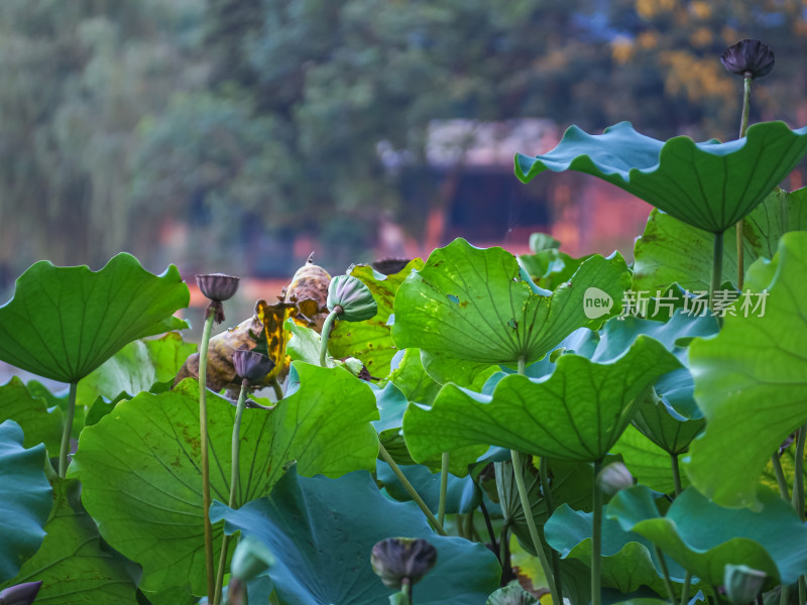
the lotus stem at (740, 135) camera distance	2.24 m.
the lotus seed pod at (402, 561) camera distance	1.79 m.
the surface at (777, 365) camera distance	1.80 m.
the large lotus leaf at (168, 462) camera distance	2.26 m.
